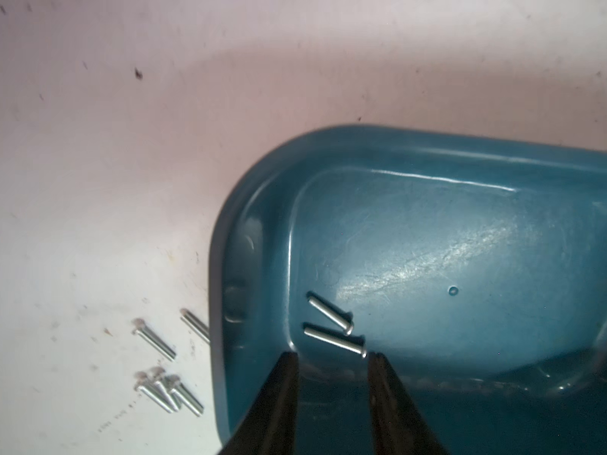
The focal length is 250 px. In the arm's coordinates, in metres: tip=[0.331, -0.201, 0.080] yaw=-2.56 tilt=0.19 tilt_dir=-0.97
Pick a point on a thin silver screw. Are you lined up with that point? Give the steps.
Thin silver screw: at (142, 330)
Going straight down, the gripper lands at: (331, 278)
Offset right in the picture ~ -0.131 m
Offset up in the picture ~ -0.039 m
Picture right, in the arm's axes = (cos(yaw), sin(yaw)) = (cos(-2.56), sin(-2.56)) = (-0.836, -0.549)
Picture up, in the arm's axes = (-sin(yaw), cos(yaw)) = (0.549, -0.836)
Move = offset right * picture right + offset up * picture up = -0.131 * (-0.836, -0.549) + (-0.039) * (0.549, -0.836) = (0.088, 0.105) m
Target = tip + move = (0.331, -0.201) + (0.088, 0.105) = (0.419, -0.096) m
Length of the move = sqrt(0.088**2 + 0.105**2) = 0.137 m
Lined up (within 0.02 m)? 0.137 >= 0.02, so no
